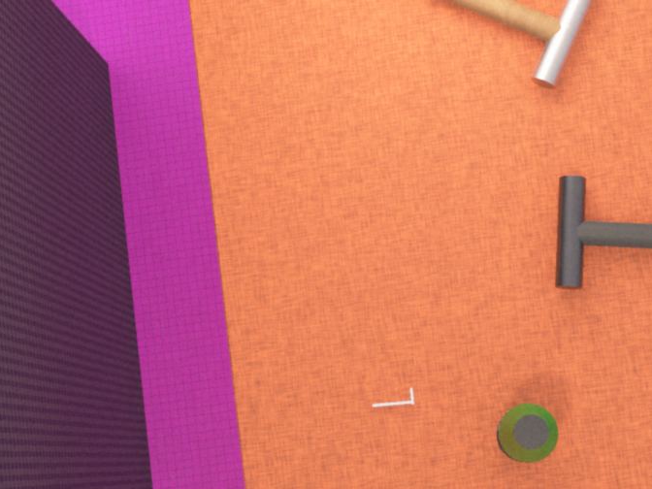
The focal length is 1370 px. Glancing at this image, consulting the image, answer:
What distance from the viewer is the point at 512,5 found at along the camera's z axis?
138.8 centimetres

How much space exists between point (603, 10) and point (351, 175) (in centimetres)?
30.8

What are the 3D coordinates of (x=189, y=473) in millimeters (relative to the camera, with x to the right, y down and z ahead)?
(-205, 345, 2059)

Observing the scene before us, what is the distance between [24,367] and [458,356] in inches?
19.38

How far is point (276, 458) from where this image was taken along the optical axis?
136.4 centimetres

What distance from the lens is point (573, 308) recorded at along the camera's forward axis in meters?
1.359

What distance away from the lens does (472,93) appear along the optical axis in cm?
140.2

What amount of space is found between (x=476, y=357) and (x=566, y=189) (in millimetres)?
188

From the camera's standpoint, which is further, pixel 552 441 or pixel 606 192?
pixel 606 192

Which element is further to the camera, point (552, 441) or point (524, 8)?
point (524, 8)

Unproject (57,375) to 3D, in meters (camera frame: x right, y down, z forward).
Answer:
(-0.322, 0.158, 1.643)

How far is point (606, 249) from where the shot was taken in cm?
136.5

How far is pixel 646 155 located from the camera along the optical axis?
1.375 m

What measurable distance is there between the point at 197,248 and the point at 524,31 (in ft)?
2.793

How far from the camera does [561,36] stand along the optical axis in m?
1.376

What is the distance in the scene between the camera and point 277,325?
54.52 inches
